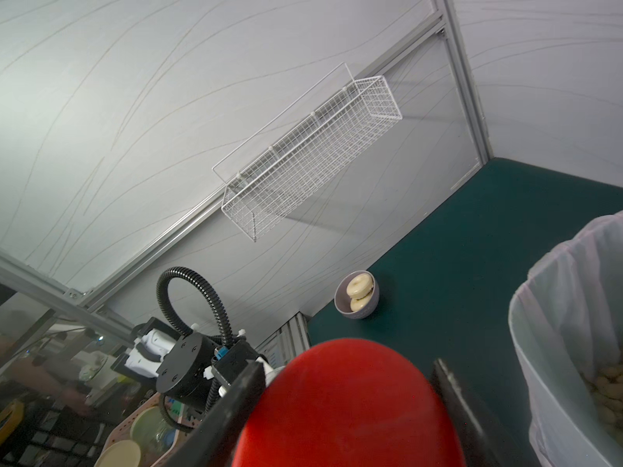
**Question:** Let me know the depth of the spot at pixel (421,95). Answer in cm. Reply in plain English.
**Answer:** The camera is separated from the spot at pixel (421,95) by 64.7 cm.

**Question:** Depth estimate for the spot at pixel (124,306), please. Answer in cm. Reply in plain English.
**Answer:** The spot at pixel (124,306) appears at a camera distance of 67.9 cm.

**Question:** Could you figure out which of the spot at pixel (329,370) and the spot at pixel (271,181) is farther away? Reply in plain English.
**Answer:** Checking the spot at pixel (329,370) against the spot at pixel (271,181), the farther from the camera turns out to be the spot at pixel (271,181).

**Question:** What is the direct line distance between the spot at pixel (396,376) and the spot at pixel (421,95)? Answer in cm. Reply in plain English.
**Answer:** As the crow flies, the spot at pixel (396,376) to the spot at pixel (421,95) is 73.0 cm.

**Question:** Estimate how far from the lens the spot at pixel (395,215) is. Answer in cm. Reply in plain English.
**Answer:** The scene depth at the spot at pixel (395,215) is 76.4 cm.

